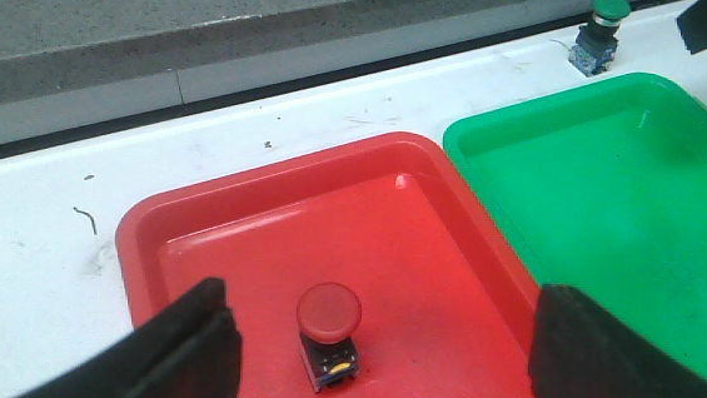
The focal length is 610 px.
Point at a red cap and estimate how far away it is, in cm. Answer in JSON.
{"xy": [330, 308], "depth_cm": 35.8}
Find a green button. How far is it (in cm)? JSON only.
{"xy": [613, 8], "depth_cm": 60.8}
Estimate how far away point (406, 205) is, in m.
0.511
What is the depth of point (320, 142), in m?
0.556
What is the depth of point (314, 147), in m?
0.551
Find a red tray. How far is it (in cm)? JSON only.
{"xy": [377, 217], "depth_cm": 50.0}
